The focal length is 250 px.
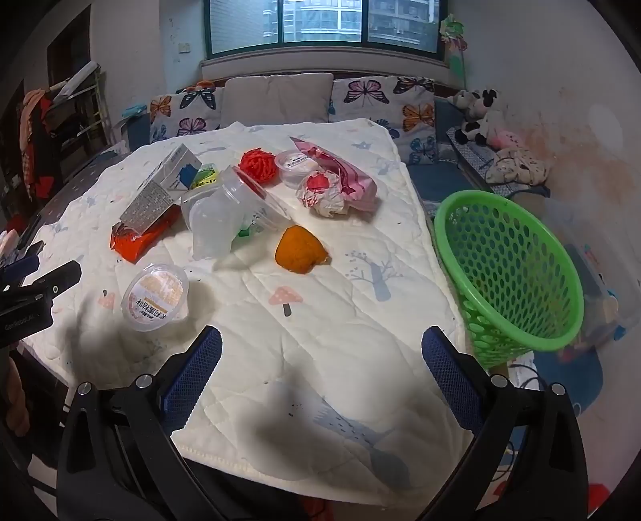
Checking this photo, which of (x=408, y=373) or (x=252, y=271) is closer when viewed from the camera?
(x=408, y=373)

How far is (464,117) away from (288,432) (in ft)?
5.150

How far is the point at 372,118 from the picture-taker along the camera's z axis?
104.9cm

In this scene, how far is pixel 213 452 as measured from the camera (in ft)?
0.375

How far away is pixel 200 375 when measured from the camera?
0.082m

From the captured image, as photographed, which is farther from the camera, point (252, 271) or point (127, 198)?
point (127, 198)

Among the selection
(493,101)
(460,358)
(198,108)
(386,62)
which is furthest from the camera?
(386,62)

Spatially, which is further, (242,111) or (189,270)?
(242,111)

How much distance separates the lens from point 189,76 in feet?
4.429

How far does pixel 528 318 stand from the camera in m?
0.307

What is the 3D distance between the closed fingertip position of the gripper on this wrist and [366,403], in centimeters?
7.1

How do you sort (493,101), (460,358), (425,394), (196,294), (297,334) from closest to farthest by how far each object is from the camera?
(460,358) → (425,394) → (297,334) → (196,294) → (493,101)

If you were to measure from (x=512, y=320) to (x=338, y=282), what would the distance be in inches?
15.10

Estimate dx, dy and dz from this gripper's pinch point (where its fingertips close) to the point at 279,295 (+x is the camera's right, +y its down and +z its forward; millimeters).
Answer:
(-38, -4, 80)

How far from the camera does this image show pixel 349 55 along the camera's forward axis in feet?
4.684

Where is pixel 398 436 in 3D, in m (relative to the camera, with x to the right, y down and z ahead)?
(0.050, 0.118, 0.127)

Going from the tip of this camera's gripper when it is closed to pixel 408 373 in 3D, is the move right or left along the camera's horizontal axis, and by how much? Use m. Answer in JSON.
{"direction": "right", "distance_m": 0.062}

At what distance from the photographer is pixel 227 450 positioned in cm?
11.7

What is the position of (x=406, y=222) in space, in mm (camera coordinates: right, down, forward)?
(100, -43, 279)

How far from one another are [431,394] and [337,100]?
124.6cm

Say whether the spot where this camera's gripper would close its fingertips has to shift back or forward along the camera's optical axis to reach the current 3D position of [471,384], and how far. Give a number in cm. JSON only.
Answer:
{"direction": "back", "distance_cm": 6.7}

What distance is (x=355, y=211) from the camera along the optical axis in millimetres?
295

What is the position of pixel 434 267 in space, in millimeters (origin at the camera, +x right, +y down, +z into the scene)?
(112, 9, 231)

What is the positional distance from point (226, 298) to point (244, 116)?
119.7cm

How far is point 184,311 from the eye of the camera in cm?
17.2

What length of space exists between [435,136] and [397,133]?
0.798 ft

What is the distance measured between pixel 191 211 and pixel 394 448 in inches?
10.13
